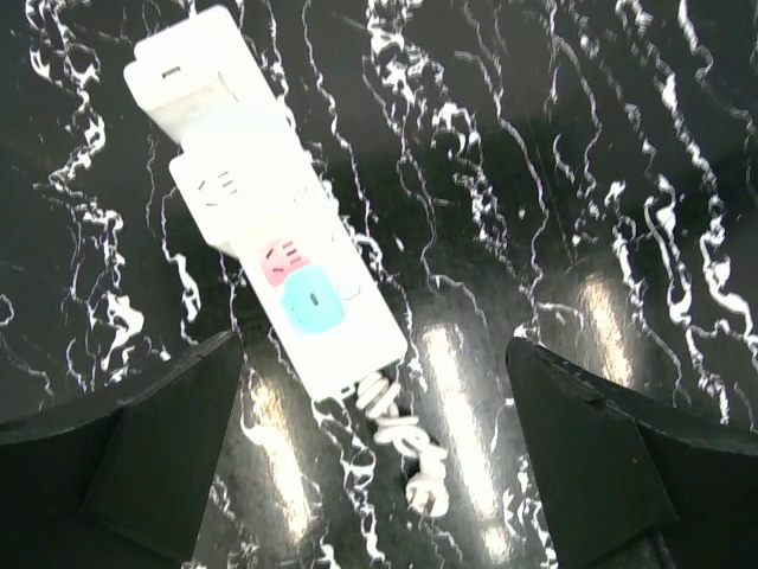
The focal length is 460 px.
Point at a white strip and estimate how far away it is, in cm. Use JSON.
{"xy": [271, 227], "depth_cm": 29.5}
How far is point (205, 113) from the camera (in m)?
0.315
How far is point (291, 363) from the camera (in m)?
0.355
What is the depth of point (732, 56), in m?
0.394
